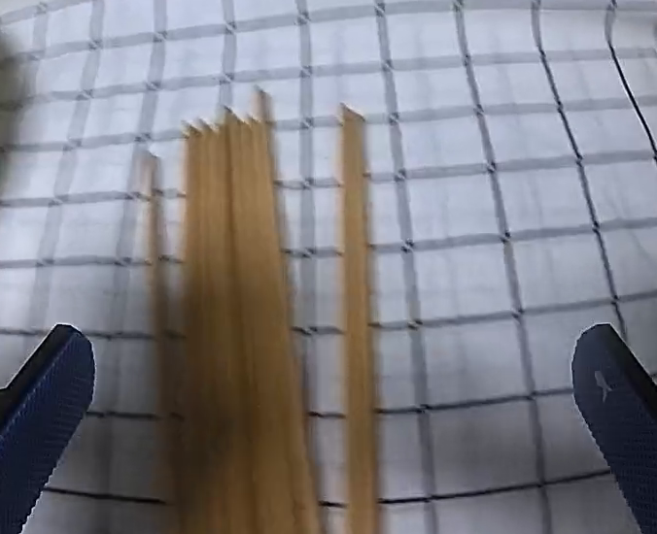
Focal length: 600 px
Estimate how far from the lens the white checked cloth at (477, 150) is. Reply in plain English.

Estimated at 30.0 centimetres.

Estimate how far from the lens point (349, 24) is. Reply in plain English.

Estimated at 34.0 centimetres.

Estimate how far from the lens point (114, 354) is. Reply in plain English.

Estimated at 27.0 centimetres.

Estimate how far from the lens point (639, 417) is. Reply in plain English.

Estimated at 8.3 centimetres.

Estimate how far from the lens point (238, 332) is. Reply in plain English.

Estimated at 26.7 centimetres.

